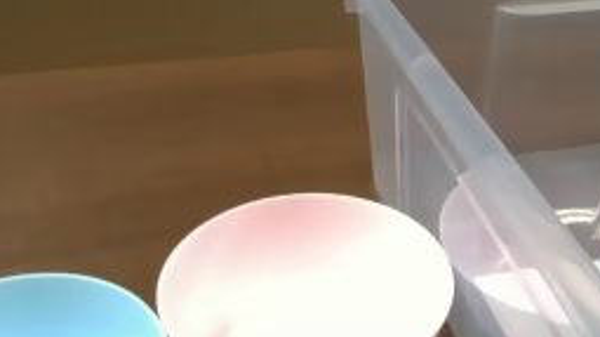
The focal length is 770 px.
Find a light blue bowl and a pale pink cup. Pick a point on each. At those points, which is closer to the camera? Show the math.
Light blue bowl: pixel (52, 331), depth ~ 31.3 cm
Pale pink cup: pixel (304, 295), depth ~ 35.7 cm
Compare the depths: 31.3 < 35.7
Answer: light blue bowl
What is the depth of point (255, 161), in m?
0.475
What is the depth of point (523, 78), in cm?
45.5
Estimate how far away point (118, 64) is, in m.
0.594
